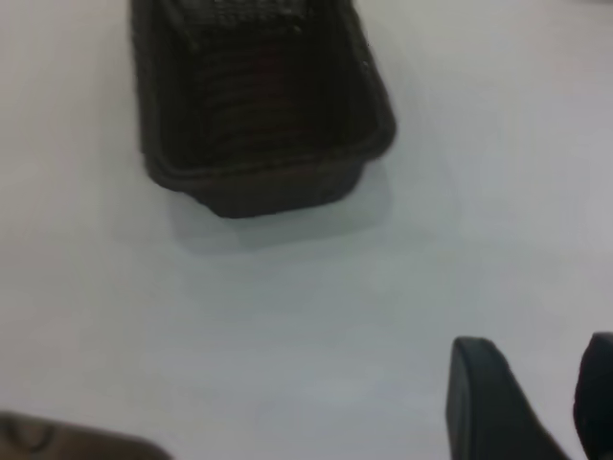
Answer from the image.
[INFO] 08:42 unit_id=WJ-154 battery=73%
What is the true 3D distance from pixel 226,316 to pixel 455,439? The actual distance between pixel 226,316 and pixel 455,439 is close to 0.366 m.
Between pixel 548,399 and the basket at 254,101, what's the distance? The actual distance between pixel 548,399 and the basket at 254,101 is close to 0.372 m.
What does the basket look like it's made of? Woven wicker or wicker-look plastic
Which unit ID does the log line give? The unit ID in the log line is WJ-154.
The basket at 254,101 is it farther from camera than pixel 548,399? Return a boolean. true
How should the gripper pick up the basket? Pinch one of its side walls at the rim and lift it gently, keeping it level.
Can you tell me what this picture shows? A dark, empty-looking basket sits on a pale, smooth surface, with black gripper fingers at the lower right and part of a brown object at the lower left.
